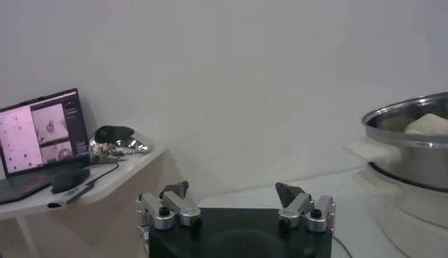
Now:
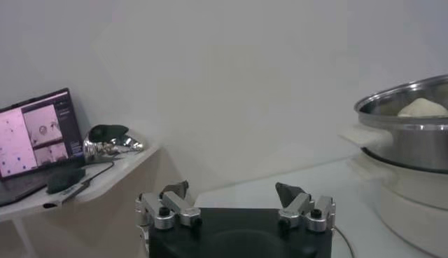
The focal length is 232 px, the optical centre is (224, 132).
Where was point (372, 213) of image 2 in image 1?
[377, 228]
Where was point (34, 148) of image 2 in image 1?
[41, 145]
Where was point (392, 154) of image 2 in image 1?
[399, 170]
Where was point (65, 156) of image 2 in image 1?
[70, 155]
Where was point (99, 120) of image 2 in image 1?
[105, 121]
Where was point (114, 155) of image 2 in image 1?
[119, 156]
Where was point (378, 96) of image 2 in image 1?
[386, 109]
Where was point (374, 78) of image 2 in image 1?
[382, 90]
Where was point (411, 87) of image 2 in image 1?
[420, 101]
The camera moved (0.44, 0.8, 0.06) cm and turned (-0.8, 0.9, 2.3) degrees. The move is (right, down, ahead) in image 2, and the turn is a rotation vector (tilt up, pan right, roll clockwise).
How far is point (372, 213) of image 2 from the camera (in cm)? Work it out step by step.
In image 1: (377, 228)
Lens distortion: small
Corrected for the turn = (377, 228) rotated by (0.8, -0.9, -2.3) degrees = (375, 217)
Parallax in y = 217 - 213 = 4 px, too small to triangulate
Depth ≈ 43.9 cm
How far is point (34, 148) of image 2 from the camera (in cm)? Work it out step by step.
In image 1: (41, 145)
Lens distortion: small
Corrected for the turn = (41, 145) rotated by (0.8, -0.9, -2.3) degrees = (36, 149)
Parallax in x = 36 - 34 = 2 px, too small to triangulate
Depth ≈ 80.1 cm
